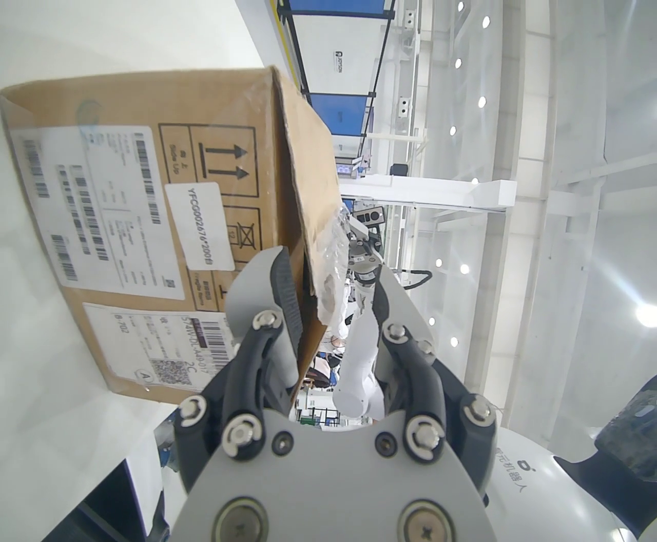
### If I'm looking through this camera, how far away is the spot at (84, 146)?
114 millimetres

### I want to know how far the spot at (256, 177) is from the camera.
121 millimetres

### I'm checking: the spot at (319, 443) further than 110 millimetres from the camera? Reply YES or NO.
NO

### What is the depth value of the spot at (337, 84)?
3337 millimetres

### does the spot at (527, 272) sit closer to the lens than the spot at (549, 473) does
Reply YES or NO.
NO

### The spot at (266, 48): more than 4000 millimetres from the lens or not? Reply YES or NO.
NO

